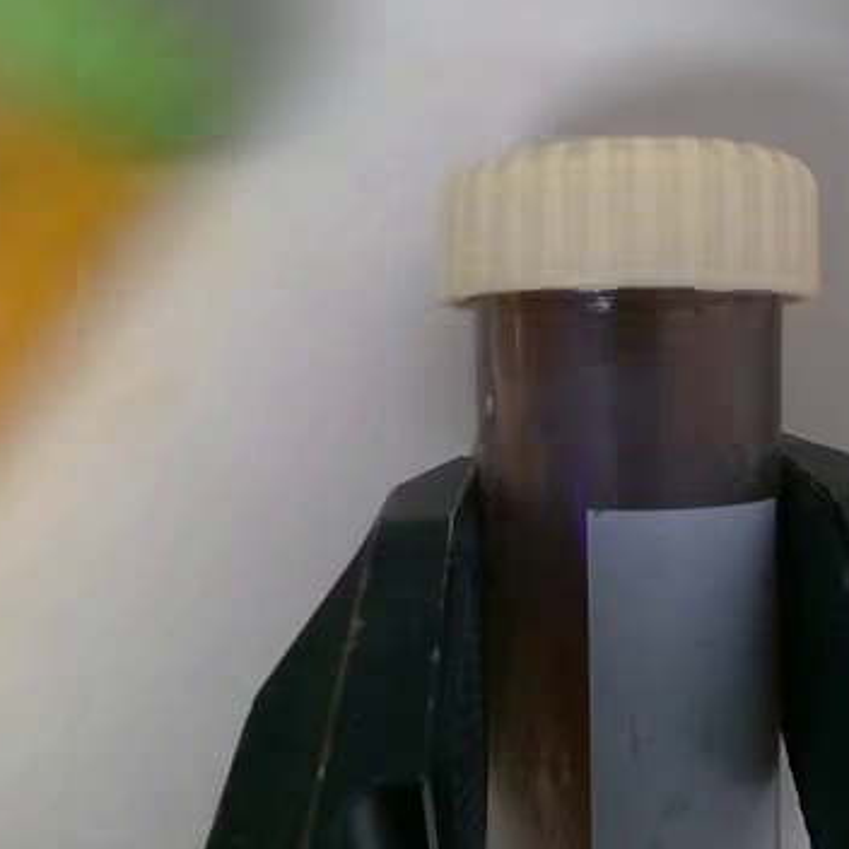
- What's the z-distance of the cream cap at (570, 213) from the camera, in mm? Write numbers in words.
- seventy-five millimetres
- What is the length of the cream cap at (570, 213) at its widest or tallest, whichever is longer, in mm? Write numbers in words.
- thirty-two millimetres
- What's the minimum gripper opening that fits around the cream cap at (570, 213), in mm? Write numbers in words.
- eleven millimetres
